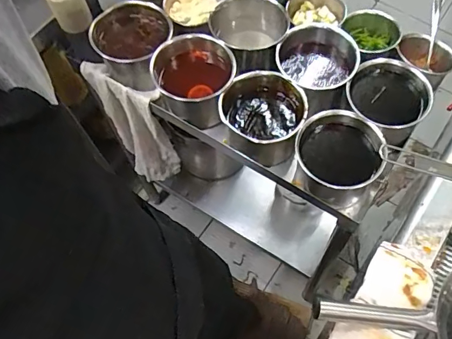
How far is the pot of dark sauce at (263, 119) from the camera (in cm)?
82.0
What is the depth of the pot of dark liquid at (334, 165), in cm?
76.4
